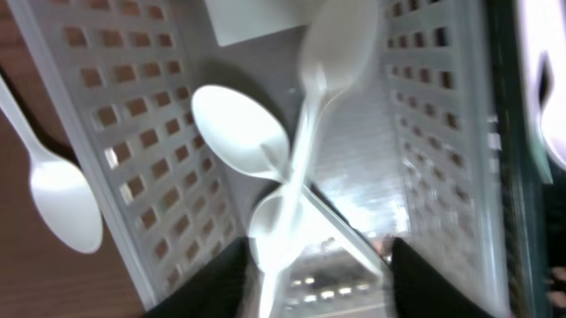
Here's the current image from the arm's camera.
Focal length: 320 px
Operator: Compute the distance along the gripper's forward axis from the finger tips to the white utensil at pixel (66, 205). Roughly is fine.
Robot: 8 centimetres
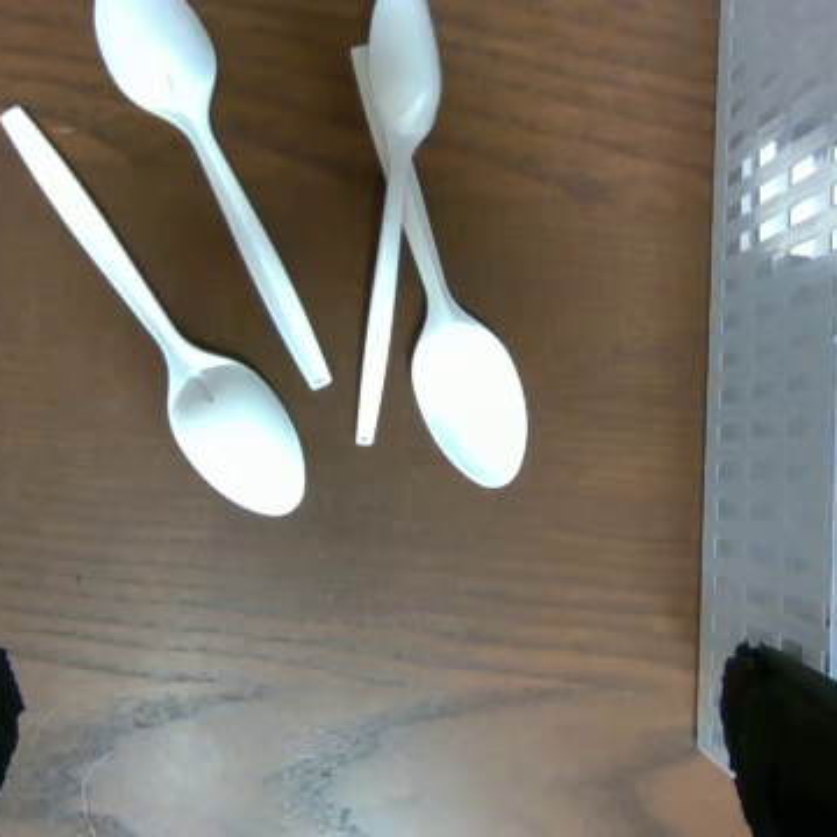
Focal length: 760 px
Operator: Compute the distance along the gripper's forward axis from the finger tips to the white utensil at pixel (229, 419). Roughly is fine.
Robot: 16 centimetres
